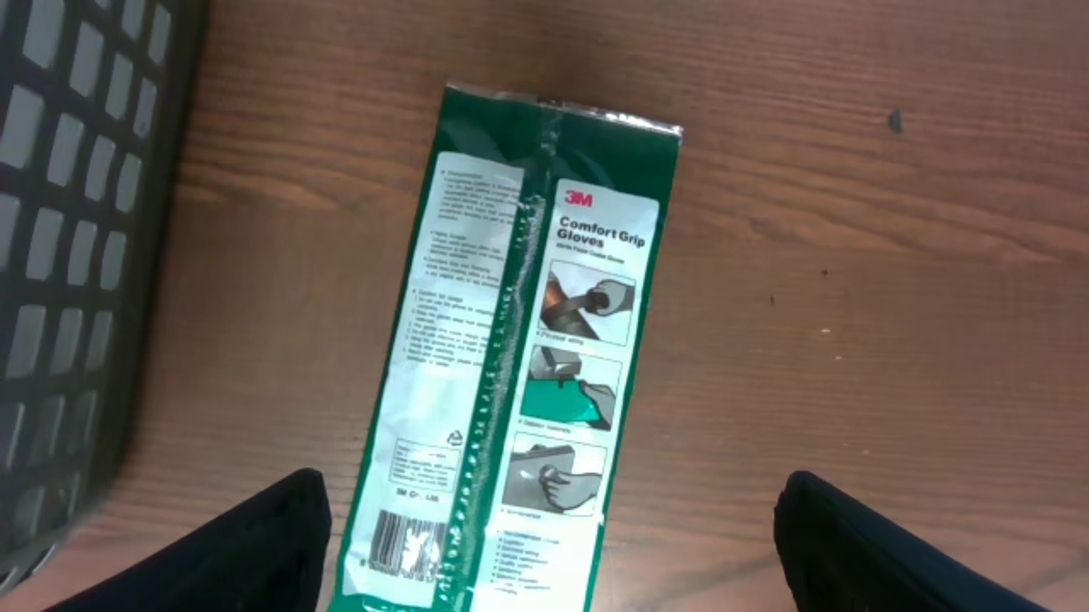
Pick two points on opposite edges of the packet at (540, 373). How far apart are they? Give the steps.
Actual span ≈ 13.9 cm
Endpoints: (389, 345), (630, 391)
Span in the image = √((630 - 389)² + (391 - 345)²) = 245 px
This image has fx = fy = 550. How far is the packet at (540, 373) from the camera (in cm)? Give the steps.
Depth = focal length · actual span / span in the image = 550 · 13.9 / 245 = 31.2 cm
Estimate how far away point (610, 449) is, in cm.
31.4
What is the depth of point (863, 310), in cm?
33.9
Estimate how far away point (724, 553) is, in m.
0.321
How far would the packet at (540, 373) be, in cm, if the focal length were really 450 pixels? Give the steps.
Depth = focal length · actual span / span in the image = 450 · 13.9 / 245 = 25.5 cm
